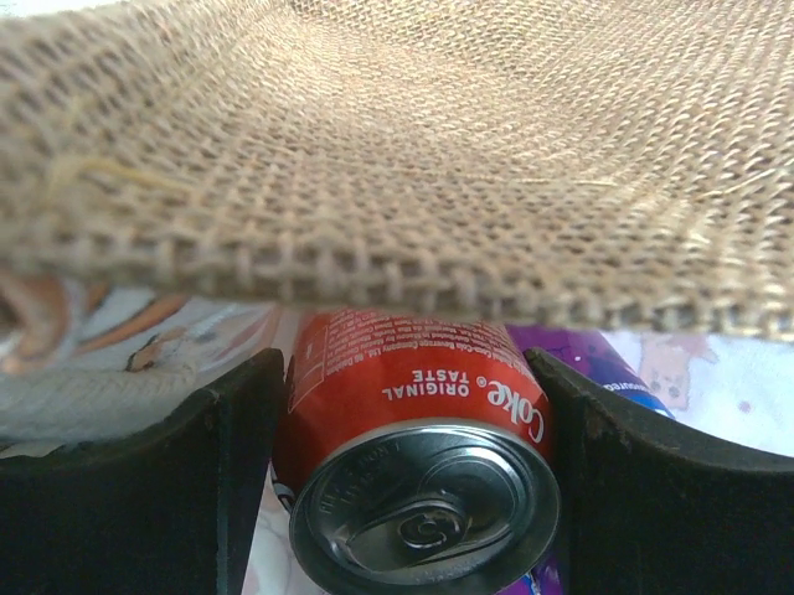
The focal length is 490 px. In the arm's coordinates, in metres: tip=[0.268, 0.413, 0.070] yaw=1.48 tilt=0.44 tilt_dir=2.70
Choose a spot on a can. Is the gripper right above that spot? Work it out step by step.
Can: pixel (412, 446)
Where the gripper would land: (401, 355)
Offset right in the picture ≈ -0.005 m, ignoring height (the point only appears right of the landing spot because of the viewpoint)
Offset up in the picture ≈ 0.015 m, ignoring height (the point only appears below the landing spot because of the viewpoint)
Picture right, in the arm's axes = (cos(yaw), sin(yaw)) = (cos(1.48), sin(1.48)) = (0.091, 0.996)
Picture up, in the arm's axes = (-sin(yaw), cos(yaw)) = (-0.996, 0.091)
Move = offset right × picture right + offset up × picture up = -0.005 × (0.091, 0.996) + 0.015 × (-0.996, 0.091) = (-0.015, -0.004) m
Target = tip + move = (0.268, 0.413) + (-0.015, -0.004) = (0.253, 0.409) m
Distance to move = √((-0.015)² + (-0.004)²) = 0.016 m
Lined up (within 0.02 m)? 0.016 < 0.02, so yes
